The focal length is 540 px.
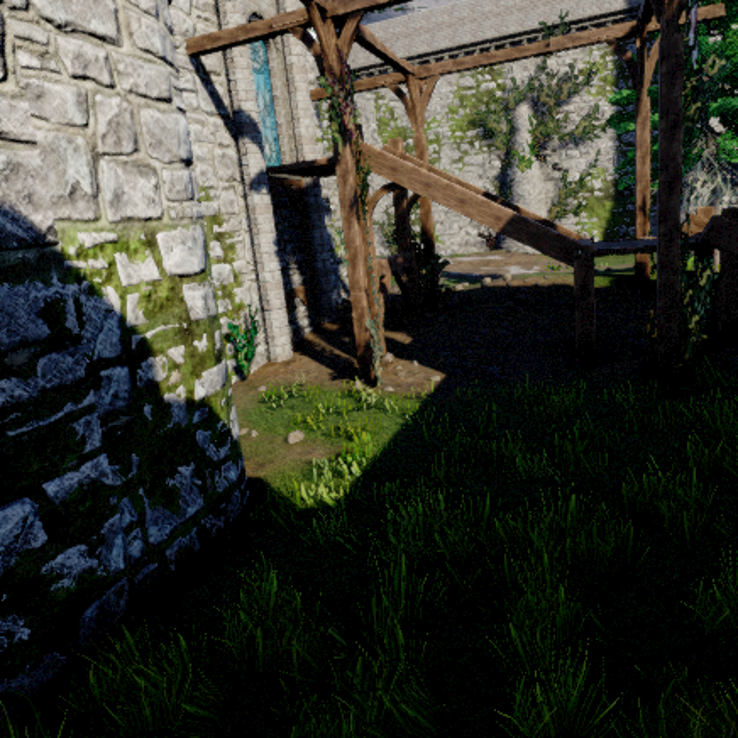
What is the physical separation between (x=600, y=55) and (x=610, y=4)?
2.65m

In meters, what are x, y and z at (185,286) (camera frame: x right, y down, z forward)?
(-2.06, -0.94, 6.15)

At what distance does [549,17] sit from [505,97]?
4.99m

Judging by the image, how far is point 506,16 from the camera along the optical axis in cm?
3285

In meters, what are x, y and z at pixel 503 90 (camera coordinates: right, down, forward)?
(8.91, -18.38, 34.56)

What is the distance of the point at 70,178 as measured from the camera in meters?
4.80

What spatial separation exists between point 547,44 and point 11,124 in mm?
14211

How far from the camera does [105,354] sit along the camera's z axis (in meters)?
5.19

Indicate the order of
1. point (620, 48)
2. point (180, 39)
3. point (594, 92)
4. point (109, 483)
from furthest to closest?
1. point (594, 92)
2. point (620, 48)
3. point (180, 39)
4. point (109, 483)

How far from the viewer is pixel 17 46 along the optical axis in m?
4.35

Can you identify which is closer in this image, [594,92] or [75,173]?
[75,173]

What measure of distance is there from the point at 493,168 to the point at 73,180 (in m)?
35.4

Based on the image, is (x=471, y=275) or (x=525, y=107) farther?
(x=525, y=107)

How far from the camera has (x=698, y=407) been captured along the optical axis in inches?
332

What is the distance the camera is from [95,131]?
16.5ft

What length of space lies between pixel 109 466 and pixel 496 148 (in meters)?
35.9

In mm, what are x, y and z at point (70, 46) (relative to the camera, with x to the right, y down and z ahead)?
(-2645, -2876, 4767)

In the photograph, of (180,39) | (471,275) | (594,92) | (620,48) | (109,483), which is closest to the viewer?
(109,483)

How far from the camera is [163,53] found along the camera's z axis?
19.0ft

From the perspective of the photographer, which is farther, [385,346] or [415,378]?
[385,346]

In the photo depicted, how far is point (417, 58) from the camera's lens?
3563cm

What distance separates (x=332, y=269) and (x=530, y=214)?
707 cm

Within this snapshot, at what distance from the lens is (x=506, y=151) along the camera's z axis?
116 feet
